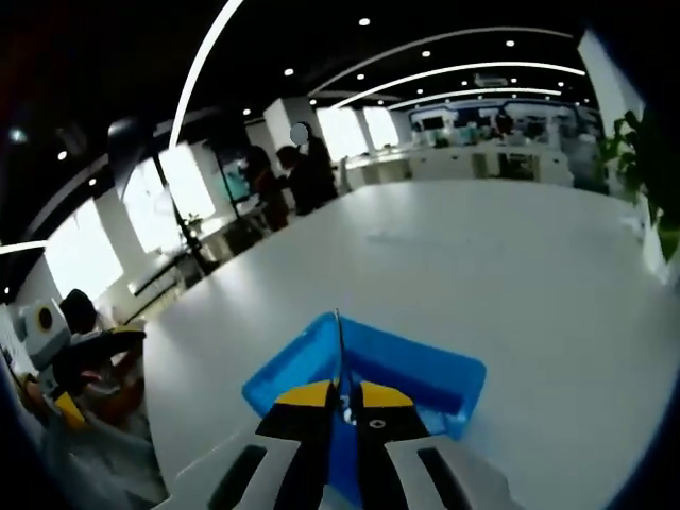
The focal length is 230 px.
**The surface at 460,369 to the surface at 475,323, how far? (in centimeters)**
10.2 cm

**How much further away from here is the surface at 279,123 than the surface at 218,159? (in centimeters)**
161.0 cm

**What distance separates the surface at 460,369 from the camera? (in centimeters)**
14.1 cm

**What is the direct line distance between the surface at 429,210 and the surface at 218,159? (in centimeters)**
165.3 cm

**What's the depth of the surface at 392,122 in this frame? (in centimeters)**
499.7 cm

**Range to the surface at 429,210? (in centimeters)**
56.1 cm

